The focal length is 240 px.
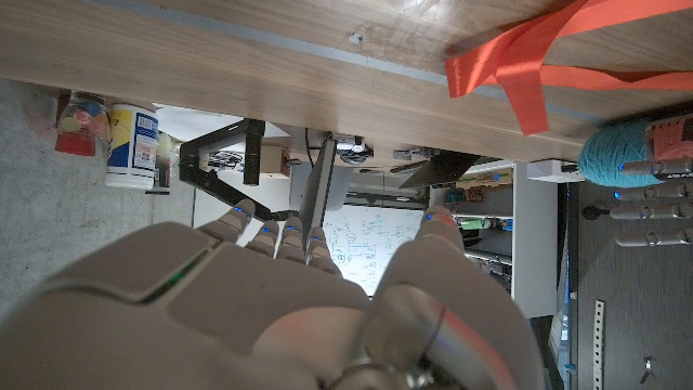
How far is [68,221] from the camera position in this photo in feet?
2.433

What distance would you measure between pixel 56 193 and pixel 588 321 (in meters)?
2.632

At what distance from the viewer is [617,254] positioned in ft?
4.473

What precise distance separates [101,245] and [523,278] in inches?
88.29

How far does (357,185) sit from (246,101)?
170.5 cm

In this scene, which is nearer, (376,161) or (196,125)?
(196,125)

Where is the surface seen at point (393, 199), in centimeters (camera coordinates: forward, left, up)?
(222.0, -48.0, 0.9)

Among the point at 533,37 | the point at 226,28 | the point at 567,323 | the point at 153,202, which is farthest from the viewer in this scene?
the point at 567,323

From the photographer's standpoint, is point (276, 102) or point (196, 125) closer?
point (276, 102)

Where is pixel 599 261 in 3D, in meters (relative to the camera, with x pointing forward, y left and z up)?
(1.462, -1.570, -0.342)

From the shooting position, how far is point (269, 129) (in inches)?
32.13

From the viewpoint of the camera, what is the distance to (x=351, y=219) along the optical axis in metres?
2.112

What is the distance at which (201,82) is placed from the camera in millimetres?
369

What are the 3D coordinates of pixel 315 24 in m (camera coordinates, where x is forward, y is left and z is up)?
(0.241, 0.026, 0.164)

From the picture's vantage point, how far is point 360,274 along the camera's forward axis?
2.108 metres

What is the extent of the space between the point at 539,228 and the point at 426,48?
1.876 meters

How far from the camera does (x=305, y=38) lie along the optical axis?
0.260 m

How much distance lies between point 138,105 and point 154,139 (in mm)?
90

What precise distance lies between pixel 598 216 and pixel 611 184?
1.530 meters

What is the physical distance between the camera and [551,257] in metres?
1.661

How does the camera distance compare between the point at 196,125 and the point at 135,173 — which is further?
the point at 196,125

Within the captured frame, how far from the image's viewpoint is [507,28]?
232mm

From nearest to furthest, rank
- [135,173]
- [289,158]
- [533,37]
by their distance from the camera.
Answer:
[533,37] < [135,173] < [289,158]
